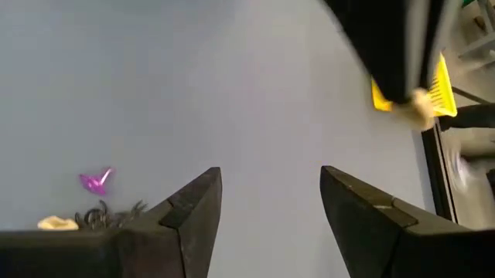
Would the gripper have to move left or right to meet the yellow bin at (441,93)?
right

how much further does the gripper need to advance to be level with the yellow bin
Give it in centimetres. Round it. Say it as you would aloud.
twenty-eight centimetres

